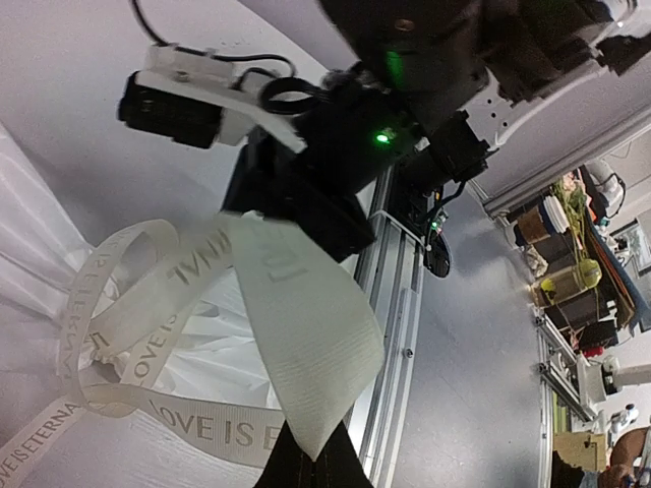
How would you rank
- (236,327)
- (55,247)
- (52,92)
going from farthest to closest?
(52,92) → (236,327) → (55,247)

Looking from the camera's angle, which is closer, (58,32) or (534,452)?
(58,32)

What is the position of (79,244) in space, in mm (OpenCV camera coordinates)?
(-140, 4, 172)

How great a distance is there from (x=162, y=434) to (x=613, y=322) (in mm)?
4312

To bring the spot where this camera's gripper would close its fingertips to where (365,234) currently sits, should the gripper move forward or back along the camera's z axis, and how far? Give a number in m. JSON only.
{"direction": "forward", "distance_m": 0.082}

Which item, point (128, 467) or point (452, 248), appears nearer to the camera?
point (128, 467)

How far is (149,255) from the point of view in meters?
0.21

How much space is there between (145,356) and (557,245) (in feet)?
3.23

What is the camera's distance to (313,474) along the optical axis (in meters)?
0.06

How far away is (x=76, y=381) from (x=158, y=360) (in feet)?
0.17

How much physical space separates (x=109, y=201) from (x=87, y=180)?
0.03 meters

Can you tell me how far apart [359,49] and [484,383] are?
486 millimetres

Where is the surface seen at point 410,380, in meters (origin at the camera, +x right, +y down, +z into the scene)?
(0.102, 0.155, 0.345)

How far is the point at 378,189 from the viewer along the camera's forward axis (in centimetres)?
48.1

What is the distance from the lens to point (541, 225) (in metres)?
0.67

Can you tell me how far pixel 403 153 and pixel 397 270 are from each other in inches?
10.11

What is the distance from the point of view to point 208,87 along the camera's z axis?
0.482 feet

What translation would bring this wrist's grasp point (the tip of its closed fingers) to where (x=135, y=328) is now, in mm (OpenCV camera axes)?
(-99, -2, 73)

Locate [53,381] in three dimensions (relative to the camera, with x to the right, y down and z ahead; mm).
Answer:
(-172, 94, 167)

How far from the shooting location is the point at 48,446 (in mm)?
144

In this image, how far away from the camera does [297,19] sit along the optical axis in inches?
21.10

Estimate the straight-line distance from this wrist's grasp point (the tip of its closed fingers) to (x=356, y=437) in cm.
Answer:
22.7

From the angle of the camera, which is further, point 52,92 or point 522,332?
point 522,332

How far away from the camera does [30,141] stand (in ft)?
0.70

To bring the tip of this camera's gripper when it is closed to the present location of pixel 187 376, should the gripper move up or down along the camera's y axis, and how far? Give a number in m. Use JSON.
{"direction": "down", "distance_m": 0.030}

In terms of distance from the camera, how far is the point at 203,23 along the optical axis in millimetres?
420

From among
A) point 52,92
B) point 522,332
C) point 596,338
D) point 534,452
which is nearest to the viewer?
point 52,92
